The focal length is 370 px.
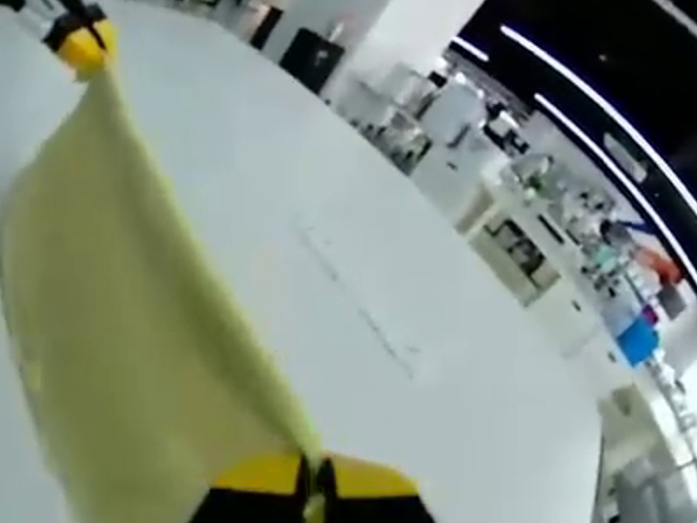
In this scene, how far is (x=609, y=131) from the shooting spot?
451.0 cm

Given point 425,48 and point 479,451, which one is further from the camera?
point 425,48

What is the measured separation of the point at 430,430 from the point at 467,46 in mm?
6349

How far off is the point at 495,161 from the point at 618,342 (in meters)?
1.395

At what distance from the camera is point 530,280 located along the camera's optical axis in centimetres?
417.0

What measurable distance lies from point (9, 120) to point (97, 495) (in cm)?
49.8

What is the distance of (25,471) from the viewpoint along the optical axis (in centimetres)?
13.9

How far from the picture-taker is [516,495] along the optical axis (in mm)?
399

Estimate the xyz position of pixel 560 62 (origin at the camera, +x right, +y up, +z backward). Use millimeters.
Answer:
(3096, 2839, -4105)

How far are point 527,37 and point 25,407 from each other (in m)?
6.000

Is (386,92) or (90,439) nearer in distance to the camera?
(90,439)

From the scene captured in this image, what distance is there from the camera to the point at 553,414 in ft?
2.057

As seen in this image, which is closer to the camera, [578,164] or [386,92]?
[386,92]

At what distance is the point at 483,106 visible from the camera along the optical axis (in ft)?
7.041

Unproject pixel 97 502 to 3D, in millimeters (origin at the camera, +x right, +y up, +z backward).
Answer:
(-146, -144, -148)

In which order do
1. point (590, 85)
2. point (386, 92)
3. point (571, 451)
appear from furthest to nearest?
point (590, 85) > point (386, 92) > point (571, 451)

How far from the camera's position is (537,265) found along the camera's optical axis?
4.170 m

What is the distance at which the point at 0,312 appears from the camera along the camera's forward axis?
192 mm

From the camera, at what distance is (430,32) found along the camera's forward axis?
2.811 metres

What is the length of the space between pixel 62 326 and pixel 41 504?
4.82 inches

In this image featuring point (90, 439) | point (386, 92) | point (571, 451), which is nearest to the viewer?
point (90, 439)

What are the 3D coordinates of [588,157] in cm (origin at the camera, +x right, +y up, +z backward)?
(380.4, 164.8, -477.4)

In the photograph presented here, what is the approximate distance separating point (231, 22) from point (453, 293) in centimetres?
555.8
